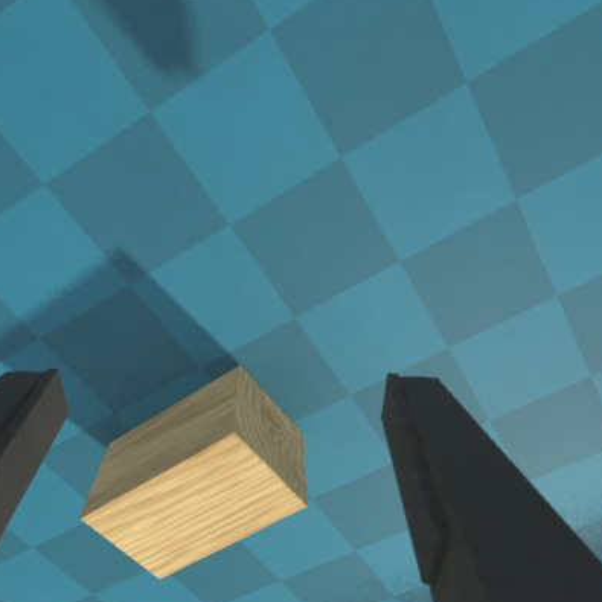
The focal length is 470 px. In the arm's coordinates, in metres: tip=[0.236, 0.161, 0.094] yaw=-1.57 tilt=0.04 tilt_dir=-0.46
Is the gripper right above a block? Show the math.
Block: pixel (198, 476)
Where the gripper would land: (239, 291)
Gap right in the picture ≈ -0.009 m
Gap up in the picture ≈ -0.037 m
Picture right, in the arm's axes = (cos(yaw), sin(yaw)) = (cos(-1.57), sin(-1.57)) = (0.001, -1.000)
Picture up, in the arm's axes = (-sin(yaw), cos(yaw)) = (1.000, 0.001)
Move = gap right * picture right + gap up * picture up = -0.009 * (0.001, -1.000) + (-0.037) * (1.000, 0.001) = (-0.037, 0.009) m
New position = tip + move = (0.236, 0.161) + (-0.037, 0.009) = (0.199, 0.170) m
Distance to move = sqrt((-0.037)^2 + 0.009^2) = 0.038 m
Lined up (within 0.02 m)? 0.038 >= 0.02, so no
